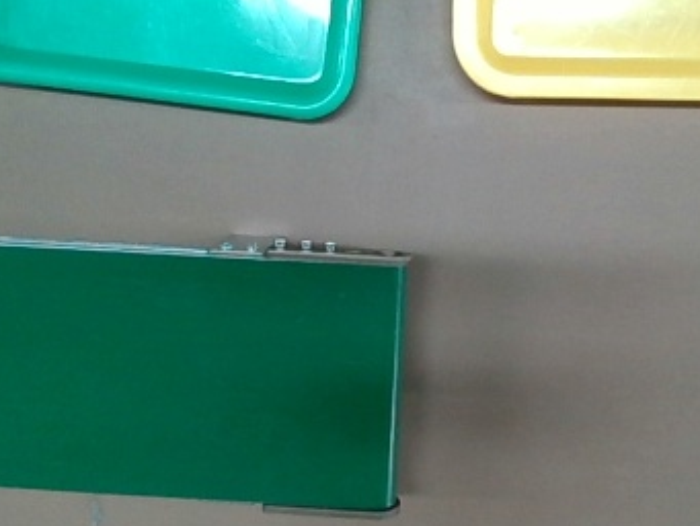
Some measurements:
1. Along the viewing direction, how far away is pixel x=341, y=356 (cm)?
46.4
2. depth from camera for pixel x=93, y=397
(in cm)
48.3
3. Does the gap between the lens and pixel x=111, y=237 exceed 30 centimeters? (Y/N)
Y
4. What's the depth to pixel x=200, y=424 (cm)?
47.9
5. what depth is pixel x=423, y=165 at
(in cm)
50.3
